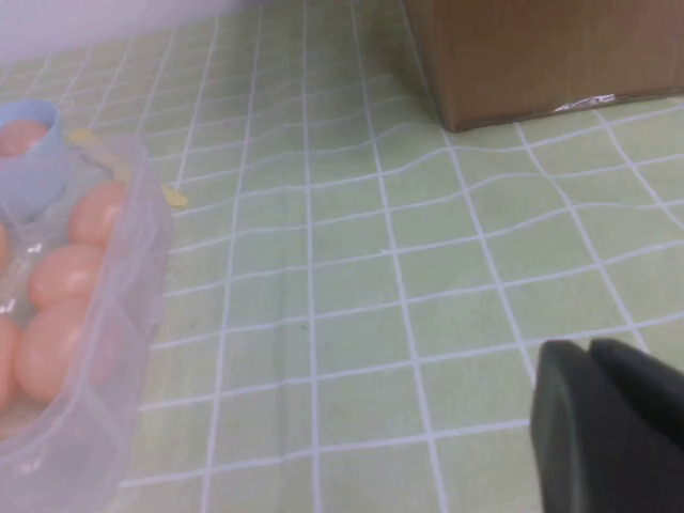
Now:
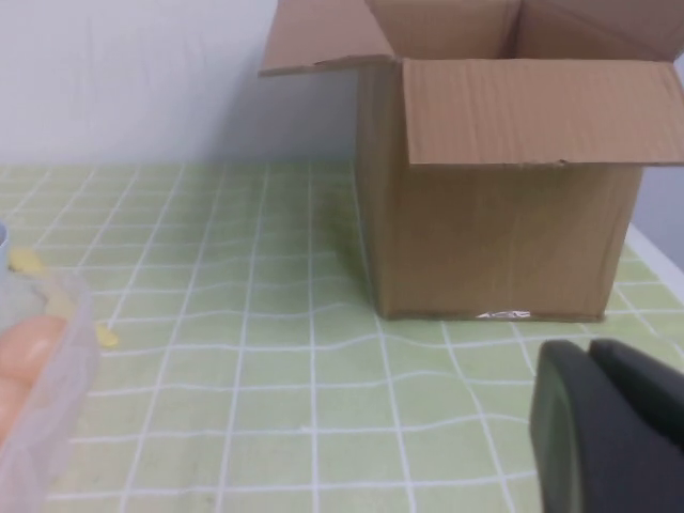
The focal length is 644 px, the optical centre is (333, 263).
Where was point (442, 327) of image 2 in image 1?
[517, 128]
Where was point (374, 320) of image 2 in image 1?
[441, 134]
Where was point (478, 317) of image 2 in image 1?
[556, 111]
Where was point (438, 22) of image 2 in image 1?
out of view
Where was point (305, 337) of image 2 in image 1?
[370, 164]
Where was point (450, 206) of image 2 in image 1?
out of view
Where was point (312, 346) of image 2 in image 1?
[379, 172]
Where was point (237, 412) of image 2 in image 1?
[315, 245]
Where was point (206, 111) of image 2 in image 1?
out of view
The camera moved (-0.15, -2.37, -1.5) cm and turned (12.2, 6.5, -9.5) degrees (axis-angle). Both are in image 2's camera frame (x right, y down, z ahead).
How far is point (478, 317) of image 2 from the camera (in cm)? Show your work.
Same point in image 1: (556, 111)
Lens distortion: small
Without the rotation = (556, 111) rotated by (-12.2, -6.5, 9.5) degrees = (483, 284)
Disparity in y = 284 - 317 = -33 px
Pixels from centre = 284 - 263 = 21 px
Depth = (focal length · move down - pixels from centre · move ahead) / disparity = (644 · (-2.37) - 21 · (-1.5)) / (-33) = (-1526.28 - (-31.5)) / (-33) = -1494.78 / (-33) = 45.3 cm
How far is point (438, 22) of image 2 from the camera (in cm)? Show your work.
Same point in image 1: out of view, so can't triangulate
Depth ≈ 64.1 cm
